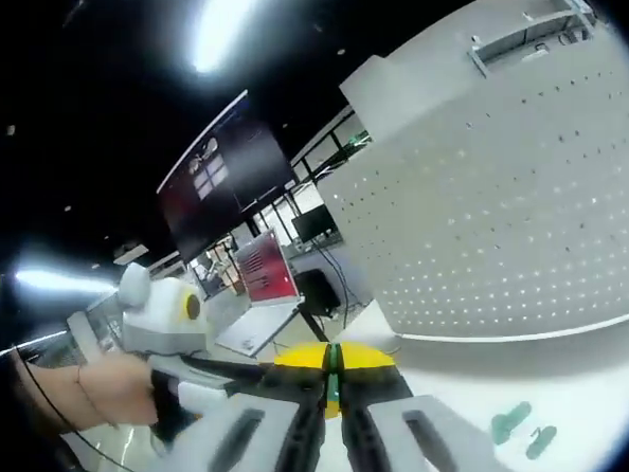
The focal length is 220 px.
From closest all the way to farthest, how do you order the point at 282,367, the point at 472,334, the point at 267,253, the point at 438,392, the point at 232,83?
the point at 282,367
the point at 438,392
the point at 472,334
the point at 267,253
the point at 232,83

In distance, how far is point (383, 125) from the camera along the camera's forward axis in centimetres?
249.3

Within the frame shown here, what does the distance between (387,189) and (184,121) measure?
273.3 cm

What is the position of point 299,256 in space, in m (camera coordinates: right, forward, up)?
(-0.201, 2.930, -0.270)

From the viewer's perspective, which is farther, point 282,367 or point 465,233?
point 465,233

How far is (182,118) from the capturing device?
1.997 metres

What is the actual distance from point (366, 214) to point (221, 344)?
669 mm

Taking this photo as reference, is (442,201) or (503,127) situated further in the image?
(442,201)

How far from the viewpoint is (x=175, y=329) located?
0.458 feet

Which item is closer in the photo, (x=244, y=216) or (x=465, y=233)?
(x=465, y=233)

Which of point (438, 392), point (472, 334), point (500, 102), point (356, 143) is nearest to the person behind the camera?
point (500, 102)

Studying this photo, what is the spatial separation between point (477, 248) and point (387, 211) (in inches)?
5.78

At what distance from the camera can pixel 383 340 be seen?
0.463 metres

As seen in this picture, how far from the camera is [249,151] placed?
599mm

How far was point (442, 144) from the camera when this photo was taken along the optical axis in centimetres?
22.2

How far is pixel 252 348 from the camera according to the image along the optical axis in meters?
0.533

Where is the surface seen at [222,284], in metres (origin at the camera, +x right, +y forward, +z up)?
(-2.081, 4.704, -1.078)

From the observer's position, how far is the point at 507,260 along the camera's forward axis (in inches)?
8.22

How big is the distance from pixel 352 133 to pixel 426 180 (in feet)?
12.724

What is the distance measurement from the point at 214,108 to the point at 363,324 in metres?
2.699

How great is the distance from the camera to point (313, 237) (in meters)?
2.980

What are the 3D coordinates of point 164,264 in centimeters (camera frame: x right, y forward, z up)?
(-409.8, 509.6, -74.4)

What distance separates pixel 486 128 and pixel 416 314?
336 mm
